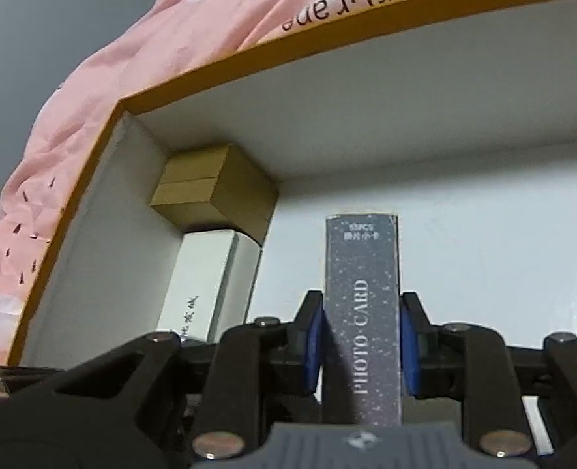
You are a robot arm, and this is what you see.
> Estimate how far the point at (471, 359) lies from the point at (0, 287) in the physical scene.
54.2 cm
> Distance of the point at (403, 38) from the lens?
20.2 cm
> I want to know how far the point at (497, 220) is from the camera.
23.9 cm
> Give the depth of the point at (0, 287) relative to the camera.
48.6 cm
> How much farther away does the point at (73, 10) sit than the point at (483, 92)?
117.3 cm
